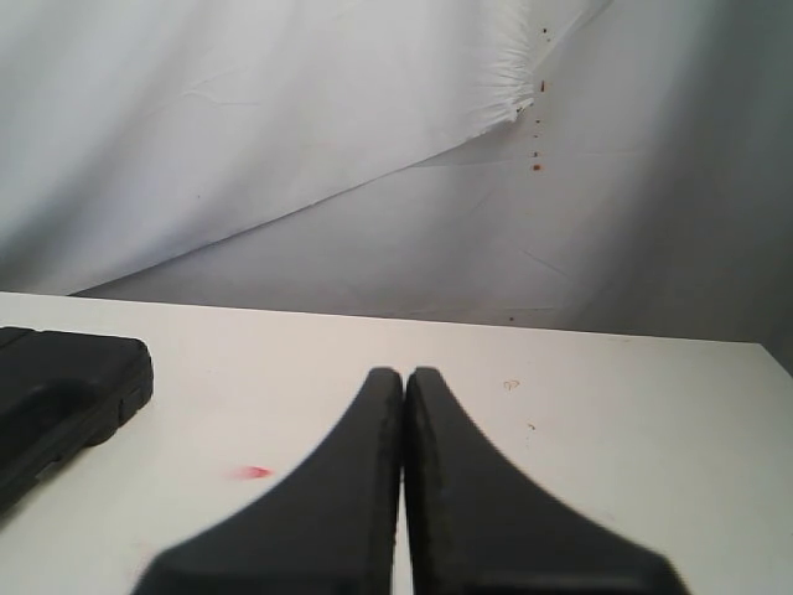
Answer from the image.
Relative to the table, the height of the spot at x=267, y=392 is 0.0 cm.
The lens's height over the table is 30.8 cm.
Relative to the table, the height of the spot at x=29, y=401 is 4.8 cm.
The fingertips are 23.3 cm off the table.
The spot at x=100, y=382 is 5.0 cm above the table.
